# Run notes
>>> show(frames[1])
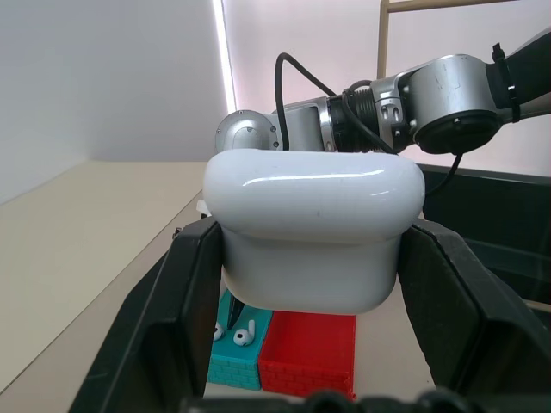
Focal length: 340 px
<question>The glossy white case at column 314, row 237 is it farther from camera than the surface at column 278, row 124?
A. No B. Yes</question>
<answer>A</answer>
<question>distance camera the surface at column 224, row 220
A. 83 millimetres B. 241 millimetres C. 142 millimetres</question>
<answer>A</answer>
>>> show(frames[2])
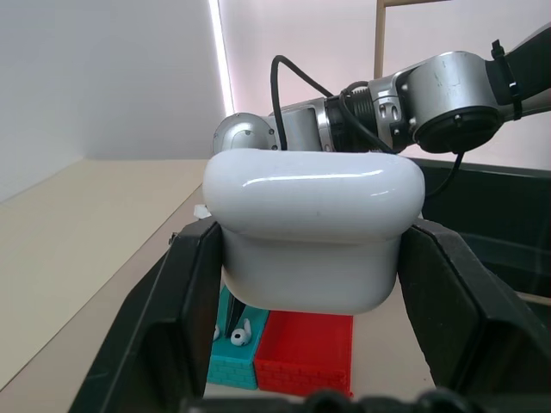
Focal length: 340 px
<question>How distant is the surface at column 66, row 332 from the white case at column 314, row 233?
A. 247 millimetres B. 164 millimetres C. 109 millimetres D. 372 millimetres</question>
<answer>D</answer>
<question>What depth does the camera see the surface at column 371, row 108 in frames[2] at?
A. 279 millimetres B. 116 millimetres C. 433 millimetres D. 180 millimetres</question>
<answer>A</answer>
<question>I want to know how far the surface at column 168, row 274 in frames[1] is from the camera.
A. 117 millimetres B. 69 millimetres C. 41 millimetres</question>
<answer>B</answer>
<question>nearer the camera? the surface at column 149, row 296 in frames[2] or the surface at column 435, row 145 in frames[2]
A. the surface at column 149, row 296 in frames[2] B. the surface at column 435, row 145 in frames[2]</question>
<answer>A</answer>
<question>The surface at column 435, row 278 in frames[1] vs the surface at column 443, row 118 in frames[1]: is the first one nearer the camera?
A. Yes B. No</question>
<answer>A</answer>
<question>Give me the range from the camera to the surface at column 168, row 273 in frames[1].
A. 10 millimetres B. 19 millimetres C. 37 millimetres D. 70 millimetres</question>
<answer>D</answer>
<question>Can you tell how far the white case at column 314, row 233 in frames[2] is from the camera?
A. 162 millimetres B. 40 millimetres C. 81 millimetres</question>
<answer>C</answer>
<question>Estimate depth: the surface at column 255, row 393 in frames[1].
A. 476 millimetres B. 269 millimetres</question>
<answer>B</answer>
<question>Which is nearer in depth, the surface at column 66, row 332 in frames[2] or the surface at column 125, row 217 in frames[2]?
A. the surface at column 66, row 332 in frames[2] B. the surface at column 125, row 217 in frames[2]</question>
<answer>A</answer>
